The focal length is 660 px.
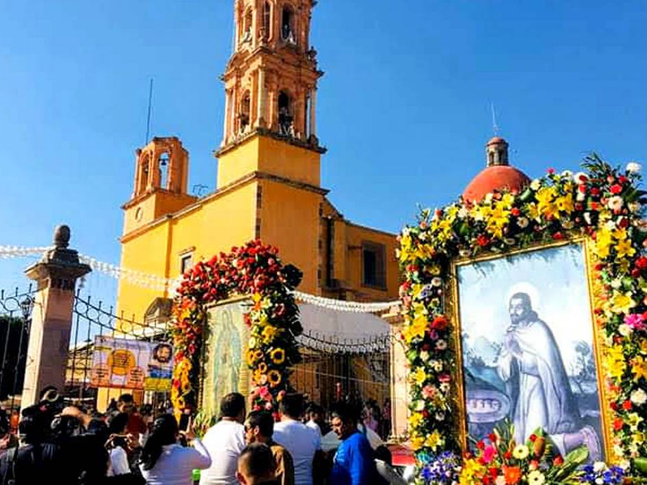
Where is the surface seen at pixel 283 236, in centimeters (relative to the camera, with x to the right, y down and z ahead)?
(-162, -26, 2674)

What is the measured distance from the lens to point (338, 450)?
5.59 meters

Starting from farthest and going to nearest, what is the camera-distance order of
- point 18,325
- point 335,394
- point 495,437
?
1. point 18,325
2. point 335,394
3. point 495,437

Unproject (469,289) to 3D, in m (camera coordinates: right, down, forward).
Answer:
(1.68, 0.55, 7.55)

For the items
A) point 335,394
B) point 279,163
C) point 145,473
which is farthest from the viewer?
point 279,163

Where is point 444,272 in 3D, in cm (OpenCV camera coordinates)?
(143, 35, 779)

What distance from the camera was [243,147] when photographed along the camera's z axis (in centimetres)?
2758

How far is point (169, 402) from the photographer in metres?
13.7

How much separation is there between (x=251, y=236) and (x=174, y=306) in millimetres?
14105

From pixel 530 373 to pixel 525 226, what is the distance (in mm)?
1572

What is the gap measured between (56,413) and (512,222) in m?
4.88

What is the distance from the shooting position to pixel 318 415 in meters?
8.21

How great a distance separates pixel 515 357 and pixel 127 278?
440 inches

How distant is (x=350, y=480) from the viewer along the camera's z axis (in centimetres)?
536

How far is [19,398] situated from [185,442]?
1158 centimetres

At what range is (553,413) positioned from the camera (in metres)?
6.62

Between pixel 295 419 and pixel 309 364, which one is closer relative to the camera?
pixel 295 419

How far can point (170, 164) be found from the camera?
34.9m

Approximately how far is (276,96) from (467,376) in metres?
22.6

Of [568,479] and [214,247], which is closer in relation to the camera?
[568,479]

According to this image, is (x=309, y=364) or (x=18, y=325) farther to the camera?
(x=18, y=325)

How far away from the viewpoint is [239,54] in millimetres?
29804

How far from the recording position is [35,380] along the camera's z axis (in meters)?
11.0
